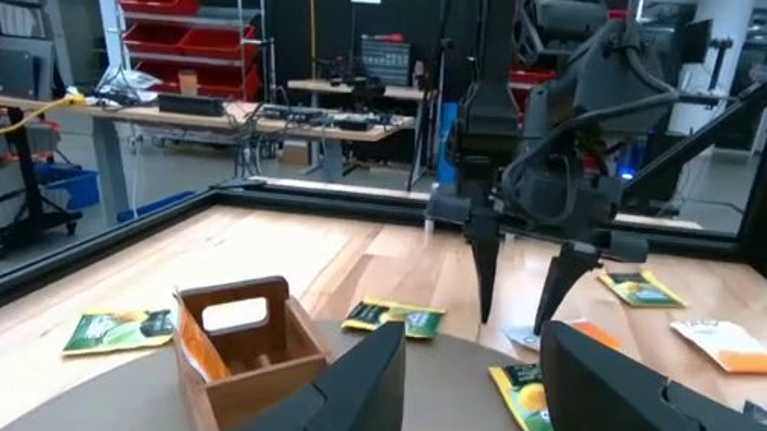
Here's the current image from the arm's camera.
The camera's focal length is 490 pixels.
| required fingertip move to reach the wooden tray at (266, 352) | left: 12 centimeters, then down: 12 centimeters, then forward: 20 centimeters |
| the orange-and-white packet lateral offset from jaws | right: 24 centimeters |
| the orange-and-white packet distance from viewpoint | 43 centimeters |
